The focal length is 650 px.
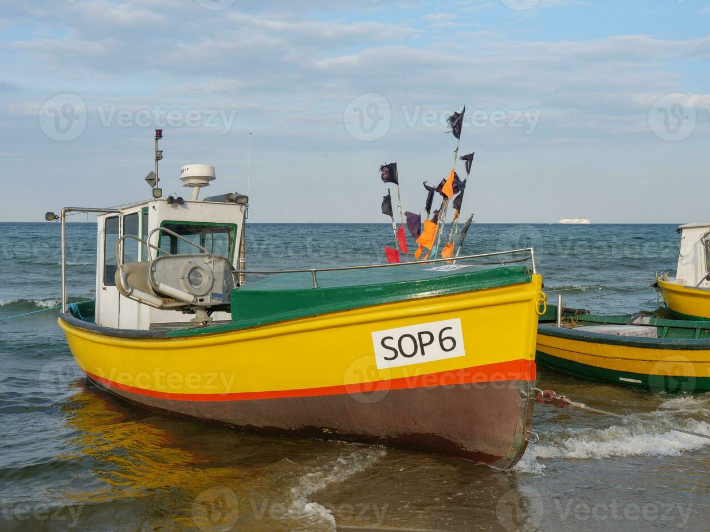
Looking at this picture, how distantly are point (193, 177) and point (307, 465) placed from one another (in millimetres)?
3909

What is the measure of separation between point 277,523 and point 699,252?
37.9ft

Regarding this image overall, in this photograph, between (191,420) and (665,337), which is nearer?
(191,420)

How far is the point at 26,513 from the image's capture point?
511 centimetres

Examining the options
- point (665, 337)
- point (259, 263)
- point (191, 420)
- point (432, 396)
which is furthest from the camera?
point (259, 263)

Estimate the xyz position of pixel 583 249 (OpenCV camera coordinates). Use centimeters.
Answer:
(1679, -118, 4727)

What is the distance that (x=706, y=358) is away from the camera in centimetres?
824

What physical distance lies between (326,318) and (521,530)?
2.17m

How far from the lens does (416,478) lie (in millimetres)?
5530

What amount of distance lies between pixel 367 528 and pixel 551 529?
1.32 metres

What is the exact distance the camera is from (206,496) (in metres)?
5.36

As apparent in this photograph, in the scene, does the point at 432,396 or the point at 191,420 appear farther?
the point at 191,420

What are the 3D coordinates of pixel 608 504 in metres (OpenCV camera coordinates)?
(1.98, 1.87, 5.03)

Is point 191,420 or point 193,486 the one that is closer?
point 193,486

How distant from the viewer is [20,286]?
2256 cm

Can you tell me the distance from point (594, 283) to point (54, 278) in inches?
833

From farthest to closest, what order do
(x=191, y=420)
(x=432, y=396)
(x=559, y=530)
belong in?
(x=191, y=420)
(x=432, y=396)
(x=559, y=530)

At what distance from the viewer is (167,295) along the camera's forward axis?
21.1 feet

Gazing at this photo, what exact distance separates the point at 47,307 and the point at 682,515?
16.7 metres

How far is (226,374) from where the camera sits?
6.15 meters

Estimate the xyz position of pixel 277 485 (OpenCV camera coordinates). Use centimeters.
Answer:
(-66, 187, 551)

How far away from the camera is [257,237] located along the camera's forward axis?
65395 mm

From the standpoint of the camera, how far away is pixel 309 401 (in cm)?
583
